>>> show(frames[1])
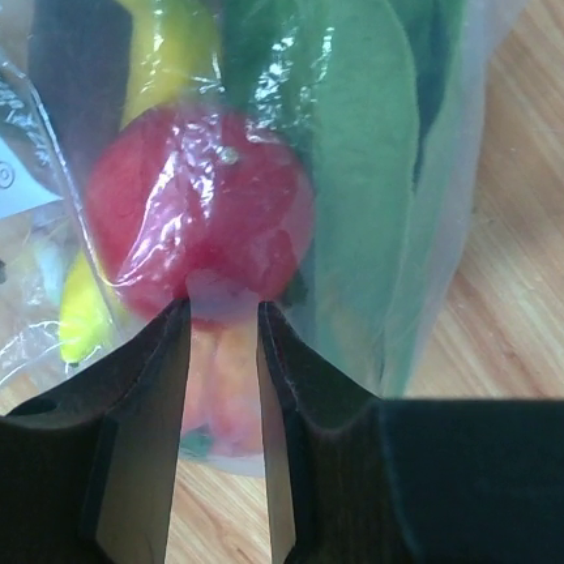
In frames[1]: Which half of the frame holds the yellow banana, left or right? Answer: left
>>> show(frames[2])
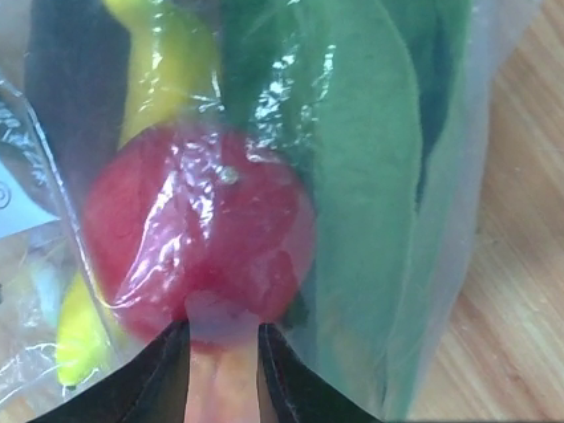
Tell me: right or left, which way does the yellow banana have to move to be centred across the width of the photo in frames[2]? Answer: right
